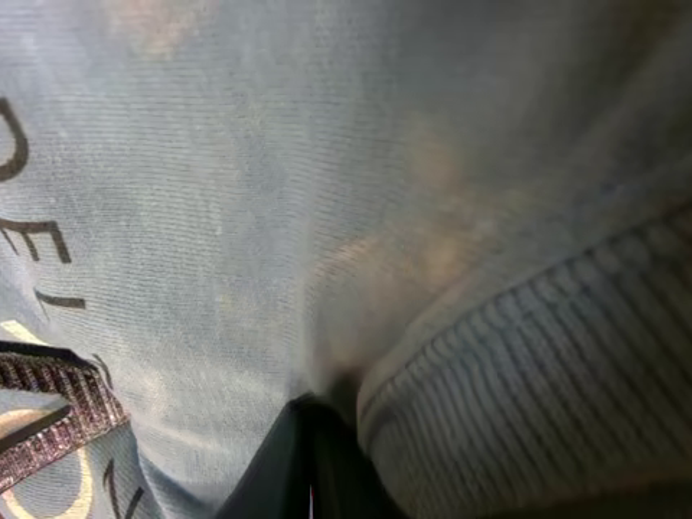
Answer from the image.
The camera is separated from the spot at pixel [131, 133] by 7.4 centimetres.
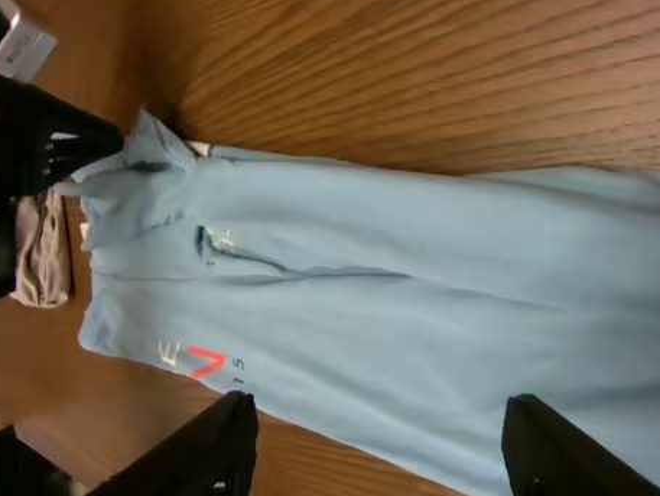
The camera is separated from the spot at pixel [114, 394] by 61.3 centimetres.
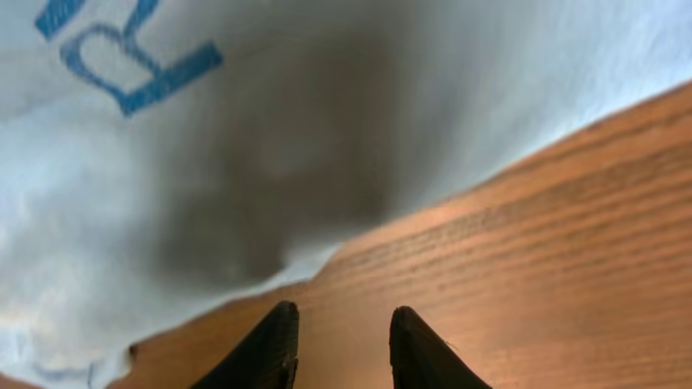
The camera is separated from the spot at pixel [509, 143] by 10.5 centimetres.
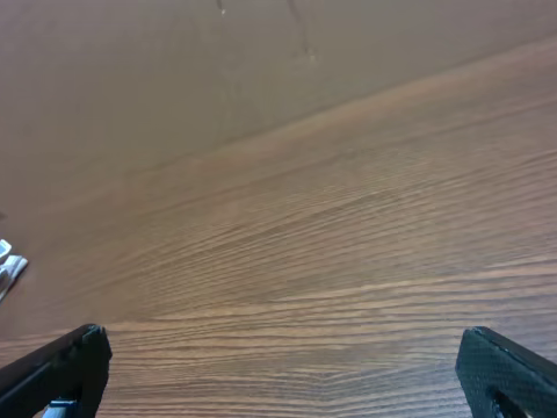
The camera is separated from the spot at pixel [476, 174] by 35.5 centimetres.
